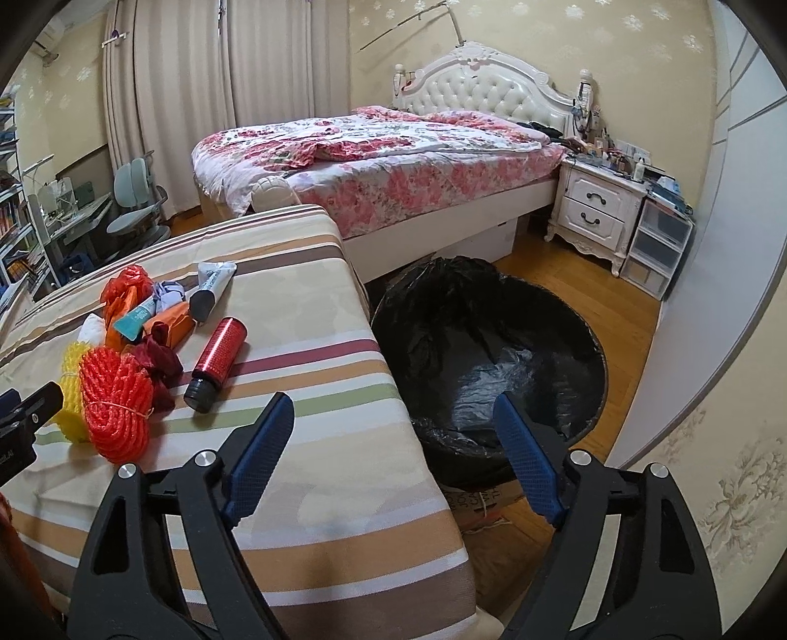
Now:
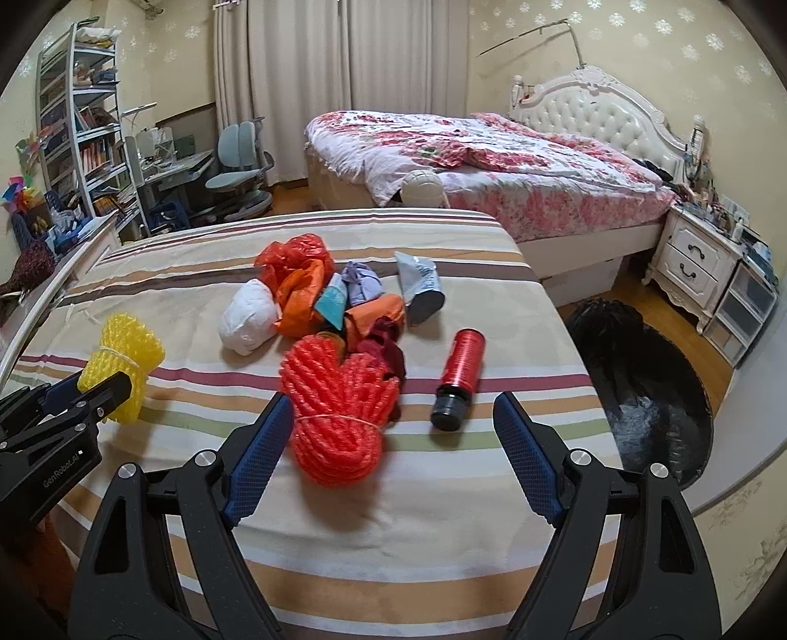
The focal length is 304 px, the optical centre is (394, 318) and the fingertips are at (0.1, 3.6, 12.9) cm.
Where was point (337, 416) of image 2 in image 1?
[100, 403]
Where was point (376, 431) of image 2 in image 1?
[131, 413]
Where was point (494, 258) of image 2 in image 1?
[298, 245]
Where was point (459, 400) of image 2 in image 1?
[205, 383]
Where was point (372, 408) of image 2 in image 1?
[126, 395]
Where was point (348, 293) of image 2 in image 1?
[154, 309]
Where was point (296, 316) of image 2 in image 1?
[112, 337]
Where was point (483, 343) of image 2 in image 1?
[241, 328]
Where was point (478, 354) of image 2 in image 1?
[231, 339]
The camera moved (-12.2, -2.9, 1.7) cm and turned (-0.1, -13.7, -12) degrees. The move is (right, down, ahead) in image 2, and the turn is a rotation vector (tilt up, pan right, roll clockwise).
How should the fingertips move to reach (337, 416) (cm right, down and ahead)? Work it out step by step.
Same point in image 1: (100, 403)
Lens distortion: too large to triangulate
Depth by eye ≈ 12.8 cm
Right of the camera ≈ -2.5 cm
Down from the camera ≈ 4.4 cm
From the fingertips = (right, down, depth) − fingertips = (-2.5, 4.4, 12.8) − (0.1, 3.6, 12.9) = (-2.6, 0.8, -0.1) cm
Between the fingers? maybe
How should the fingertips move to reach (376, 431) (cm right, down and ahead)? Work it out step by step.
Same point in image 1: (131, 413)
Lens distortion: too large to triangulate
Depth by eye ≈ 13.9 cm
Right of the camera ≈ -0.9 cm
Down from the camera ≈ 5.5 cm
From the fingertips = (right, down, depth) − fingertips = (-0.9, 5.5, 13.9) − (0.1, 3.6, 12.9) = (-1.0, 1.9, 1.0) cm
Between the fingers? no
